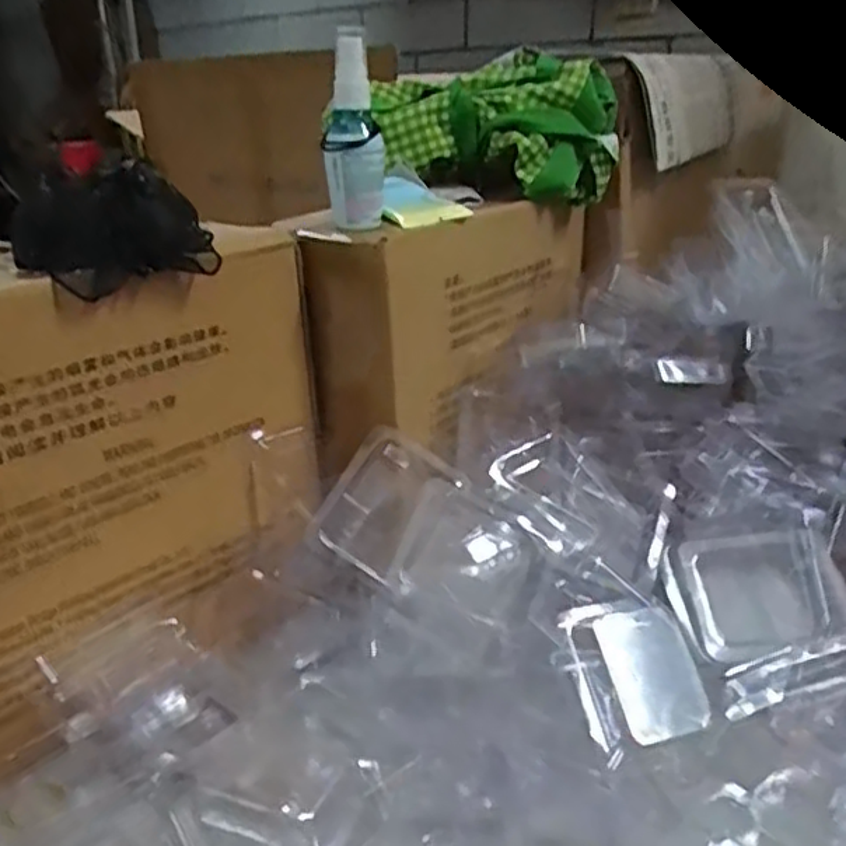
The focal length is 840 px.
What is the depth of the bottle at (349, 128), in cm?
54.0
